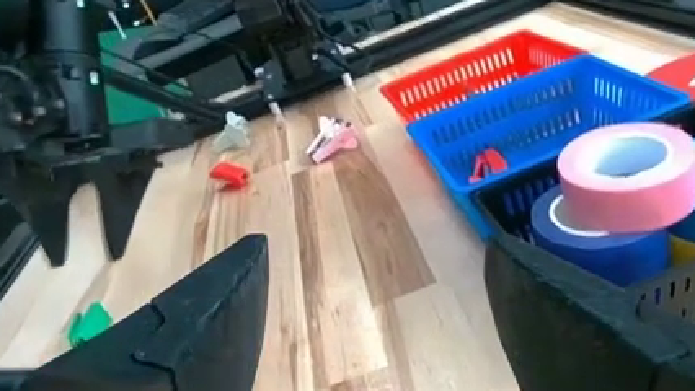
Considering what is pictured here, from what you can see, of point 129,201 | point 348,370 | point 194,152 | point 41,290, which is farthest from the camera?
point 194,152

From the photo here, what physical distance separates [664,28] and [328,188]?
1.261ft

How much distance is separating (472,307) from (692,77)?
250mm

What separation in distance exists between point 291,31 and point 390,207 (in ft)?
1.231

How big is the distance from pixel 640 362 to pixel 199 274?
6.2 centimetres

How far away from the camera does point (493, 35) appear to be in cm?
70.3

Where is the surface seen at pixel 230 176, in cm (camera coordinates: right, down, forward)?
(-12.5, -2.1, 55.8)

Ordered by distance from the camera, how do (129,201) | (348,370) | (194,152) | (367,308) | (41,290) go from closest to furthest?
(348,370), (367,308), (129,201), (41,290), (194,152)

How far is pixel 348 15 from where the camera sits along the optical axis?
3351mm

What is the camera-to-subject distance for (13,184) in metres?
0.387

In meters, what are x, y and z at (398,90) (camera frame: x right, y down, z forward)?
(0.050, -0.103, 0.509)

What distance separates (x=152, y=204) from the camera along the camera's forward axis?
0.612m

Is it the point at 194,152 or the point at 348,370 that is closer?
the point at 348,370

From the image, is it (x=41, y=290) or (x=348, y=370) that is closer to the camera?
(x=348, y=370)

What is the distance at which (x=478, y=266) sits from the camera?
1.120 feet

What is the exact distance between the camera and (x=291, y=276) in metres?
0.401

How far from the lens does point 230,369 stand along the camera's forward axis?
8.2 cm

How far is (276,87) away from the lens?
0.750m

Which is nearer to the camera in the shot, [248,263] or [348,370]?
[248,263]

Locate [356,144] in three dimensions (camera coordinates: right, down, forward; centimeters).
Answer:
(0.9, -5.5, 55.6)

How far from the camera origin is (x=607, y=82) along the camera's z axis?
0.384m

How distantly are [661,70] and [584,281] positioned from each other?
0.407m

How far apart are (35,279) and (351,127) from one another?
0.369m
